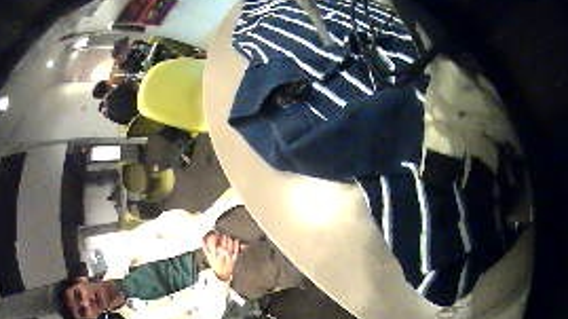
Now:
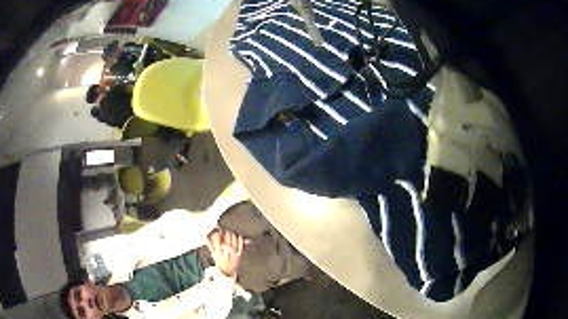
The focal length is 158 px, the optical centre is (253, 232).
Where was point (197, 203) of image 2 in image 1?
[197, 204]
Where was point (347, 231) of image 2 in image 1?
[343, 241]
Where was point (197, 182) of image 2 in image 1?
[199, 183]
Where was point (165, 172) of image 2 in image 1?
[168, 171]
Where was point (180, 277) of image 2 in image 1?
[175, 278]
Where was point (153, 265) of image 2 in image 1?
[149, 263]
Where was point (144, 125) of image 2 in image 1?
[149, 124]
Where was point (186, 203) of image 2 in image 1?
[187, 204]
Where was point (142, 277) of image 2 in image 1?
[138, 275]
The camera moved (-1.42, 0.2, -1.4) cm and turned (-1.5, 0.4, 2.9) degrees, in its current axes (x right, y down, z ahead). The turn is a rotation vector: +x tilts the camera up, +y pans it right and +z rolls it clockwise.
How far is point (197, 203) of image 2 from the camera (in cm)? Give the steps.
Match in image 1: (197, 204)
Lens distortion: small
With the camera's turn undone = (197, 204) rotated by (1.5, -0.4, -2.9) degrees = (194, 203)
Parallax in x = 194 - 197 = -3 px, too small to triangulate
Depth by eye ~ 186.0 cm
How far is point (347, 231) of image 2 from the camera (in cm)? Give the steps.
Match in image 1: (343, 241)
Lens distortion: too large to triangulate
Depth by eye ~ 15.4 cm
